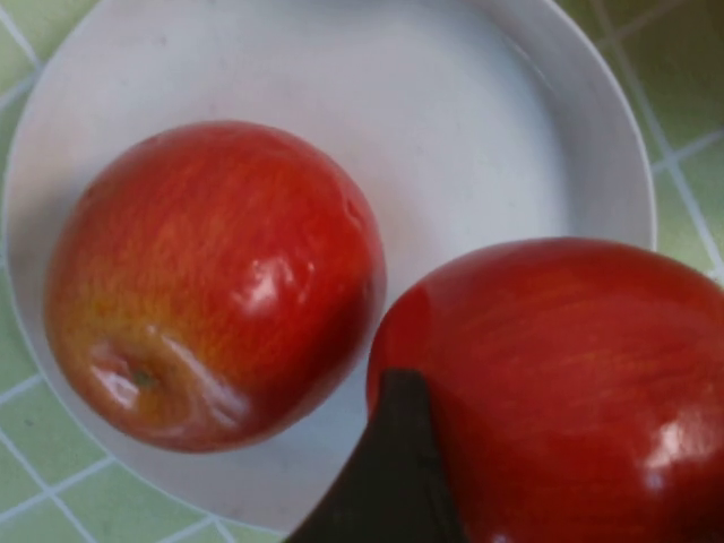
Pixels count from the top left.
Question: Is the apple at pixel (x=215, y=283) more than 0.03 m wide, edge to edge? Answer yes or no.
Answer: yes

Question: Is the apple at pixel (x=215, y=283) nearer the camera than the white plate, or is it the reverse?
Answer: the apple

